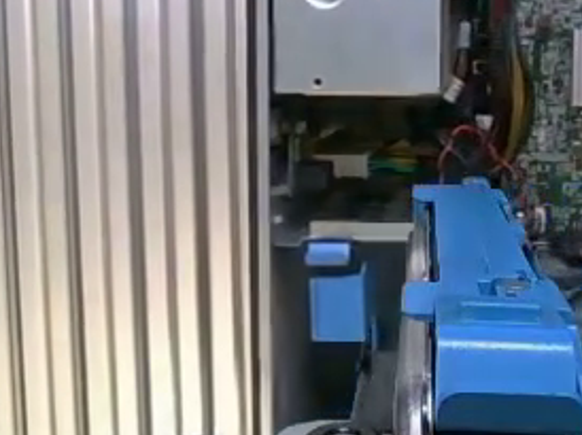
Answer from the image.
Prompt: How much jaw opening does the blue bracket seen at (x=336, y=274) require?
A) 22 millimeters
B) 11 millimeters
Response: A

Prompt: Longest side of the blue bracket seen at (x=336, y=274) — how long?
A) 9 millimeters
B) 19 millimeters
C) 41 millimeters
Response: C

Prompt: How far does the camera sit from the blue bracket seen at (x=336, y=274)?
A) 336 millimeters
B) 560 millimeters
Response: A

